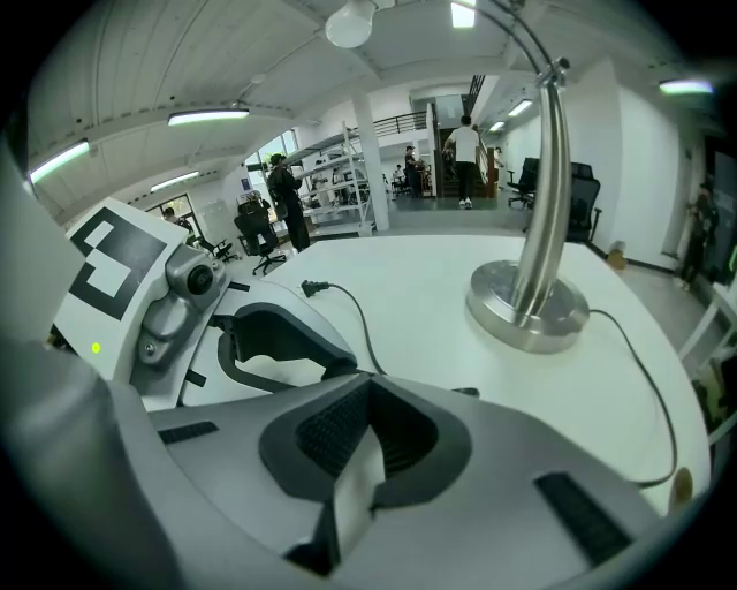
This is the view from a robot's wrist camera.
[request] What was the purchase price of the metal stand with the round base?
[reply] The photograph does not reveal its price.
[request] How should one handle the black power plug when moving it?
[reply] Grip the plug by its body rather than pulling on the cord.
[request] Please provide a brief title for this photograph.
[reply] Wide-Angle View of a Busy Workspace
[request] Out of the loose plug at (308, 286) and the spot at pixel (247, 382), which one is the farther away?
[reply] the loose plug at (308, 286)
